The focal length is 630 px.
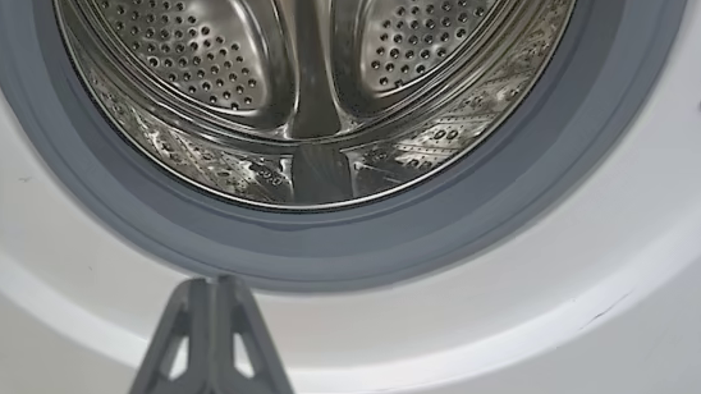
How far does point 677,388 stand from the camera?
1.472 feet

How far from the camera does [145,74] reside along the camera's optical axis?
72.3 centimetres

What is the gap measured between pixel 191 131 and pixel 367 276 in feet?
1.34

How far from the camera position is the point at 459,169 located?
1.432 ft

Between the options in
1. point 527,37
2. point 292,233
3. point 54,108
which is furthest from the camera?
point 527,37

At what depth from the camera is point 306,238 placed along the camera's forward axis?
424mm

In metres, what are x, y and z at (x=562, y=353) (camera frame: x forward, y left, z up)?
(0.420, -0.132, -0.100)

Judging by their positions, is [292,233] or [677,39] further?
[292,233]

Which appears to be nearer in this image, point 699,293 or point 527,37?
point 699,293

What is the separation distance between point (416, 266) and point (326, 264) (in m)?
0.06

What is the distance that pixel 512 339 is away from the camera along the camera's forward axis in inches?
16.84

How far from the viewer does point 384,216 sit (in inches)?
17.11

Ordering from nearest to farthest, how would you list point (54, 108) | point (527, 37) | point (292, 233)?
point (54, 108), point (292, 233), point (527, 37)

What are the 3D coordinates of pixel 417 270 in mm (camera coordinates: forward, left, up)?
(401, -40, -46)

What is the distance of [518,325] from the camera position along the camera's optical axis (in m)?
0.43

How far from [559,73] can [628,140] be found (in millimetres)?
52

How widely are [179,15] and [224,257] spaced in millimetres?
409

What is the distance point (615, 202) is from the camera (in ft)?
1.27

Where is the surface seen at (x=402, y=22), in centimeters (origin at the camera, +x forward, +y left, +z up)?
(72.3, -5.2, 18.7)

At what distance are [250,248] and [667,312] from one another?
0.827 ft

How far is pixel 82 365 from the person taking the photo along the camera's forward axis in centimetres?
40.2

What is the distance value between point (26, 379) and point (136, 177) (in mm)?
173

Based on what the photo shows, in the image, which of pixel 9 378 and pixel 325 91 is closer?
pixel 9 378
